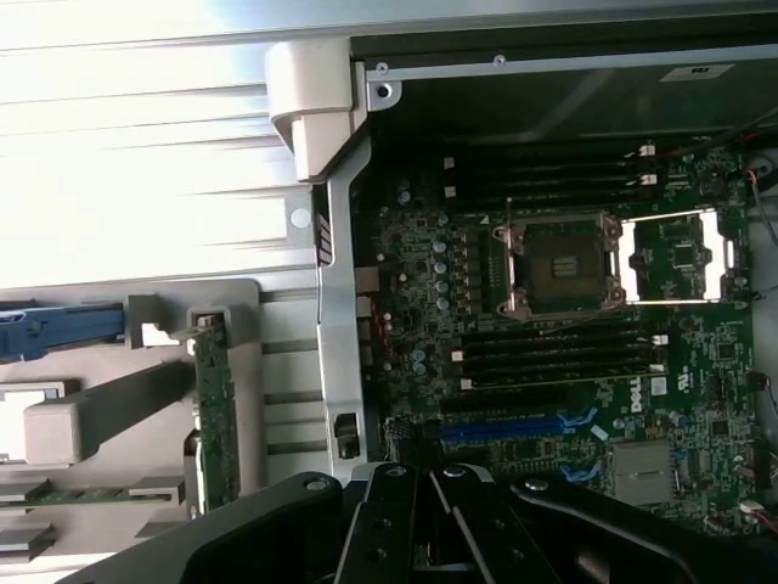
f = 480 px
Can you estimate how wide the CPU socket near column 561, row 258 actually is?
8.3 cm

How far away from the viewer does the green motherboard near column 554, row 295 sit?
35.2 cm

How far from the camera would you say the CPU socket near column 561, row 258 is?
35.1 cm

